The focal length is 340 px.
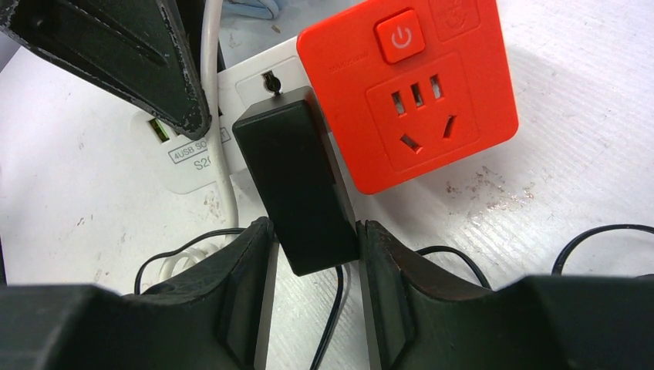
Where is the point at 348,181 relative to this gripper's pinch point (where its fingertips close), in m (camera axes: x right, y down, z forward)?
(0.016, -0.020, 0.042)

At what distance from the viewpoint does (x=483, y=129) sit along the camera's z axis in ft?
0.41

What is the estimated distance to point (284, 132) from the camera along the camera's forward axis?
0.401 feet

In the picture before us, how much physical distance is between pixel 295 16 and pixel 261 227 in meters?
0.19

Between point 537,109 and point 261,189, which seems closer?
point 261,189

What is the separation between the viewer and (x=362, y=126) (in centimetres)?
12.8

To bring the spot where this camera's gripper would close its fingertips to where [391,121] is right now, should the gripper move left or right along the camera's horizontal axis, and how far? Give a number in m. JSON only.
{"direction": "right", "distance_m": 0.028}

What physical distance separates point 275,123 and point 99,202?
25.0 centimetres

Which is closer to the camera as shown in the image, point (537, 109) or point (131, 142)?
point (537, 109)

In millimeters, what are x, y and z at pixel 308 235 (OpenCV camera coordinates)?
(-6, 21, 135)

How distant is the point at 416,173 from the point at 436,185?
0.135ft

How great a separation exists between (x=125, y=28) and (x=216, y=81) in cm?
4.0

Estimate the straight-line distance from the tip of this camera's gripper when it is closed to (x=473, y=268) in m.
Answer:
0.07

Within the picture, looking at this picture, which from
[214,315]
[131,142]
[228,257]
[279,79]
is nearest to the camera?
[214,315]

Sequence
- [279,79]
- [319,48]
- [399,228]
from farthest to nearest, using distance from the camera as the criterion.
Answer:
[399,228] → [279,79] → [319,48]

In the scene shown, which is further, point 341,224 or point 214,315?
point 341,224

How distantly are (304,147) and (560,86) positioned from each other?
130 millimetres

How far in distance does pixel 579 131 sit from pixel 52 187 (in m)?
0.43

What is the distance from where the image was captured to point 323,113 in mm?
127

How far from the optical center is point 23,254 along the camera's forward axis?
321 mm

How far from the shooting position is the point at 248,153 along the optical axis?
0.412 feet

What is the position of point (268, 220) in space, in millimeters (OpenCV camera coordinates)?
(-23, 15, 137)

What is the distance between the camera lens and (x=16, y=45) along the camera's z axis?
48.0 centimetres

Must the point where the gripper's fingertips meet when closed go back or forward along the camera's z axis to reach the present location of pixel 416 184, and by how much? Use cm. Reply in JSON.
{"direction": "forward", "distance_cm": 2.6}

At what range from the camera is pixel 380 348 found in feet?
0.30

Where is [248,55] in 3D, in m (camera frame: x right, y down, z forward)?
(-0.059, -0.100, 0.260)

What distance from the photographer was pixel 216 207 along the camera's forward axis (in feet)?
0.76
